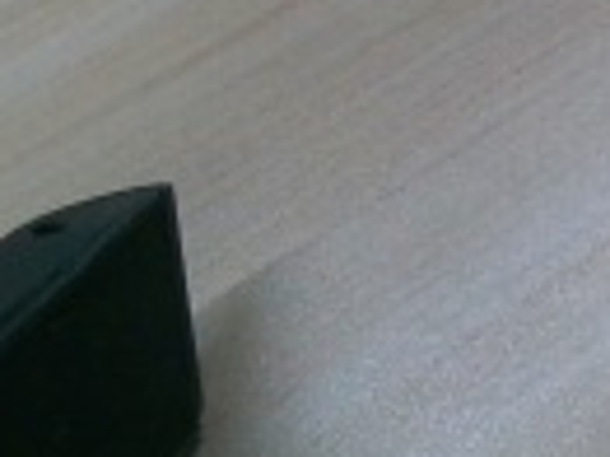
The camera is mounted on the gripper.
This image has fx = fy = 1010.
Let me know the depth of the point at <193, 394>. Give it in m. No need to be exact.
Approximately 0.10 m

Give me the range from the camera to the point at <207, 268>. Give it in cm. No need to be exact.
Approximately 12 cm

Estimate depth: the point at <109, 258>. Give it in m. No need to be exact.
Approximately 0.09 m

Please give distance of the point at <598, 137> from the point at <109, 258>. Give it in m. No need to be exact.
Approximately 0.07 m

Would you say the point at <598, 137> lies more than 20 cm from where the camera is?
No

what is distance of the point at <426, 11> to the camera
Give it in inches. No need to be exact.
Approximately 6 in

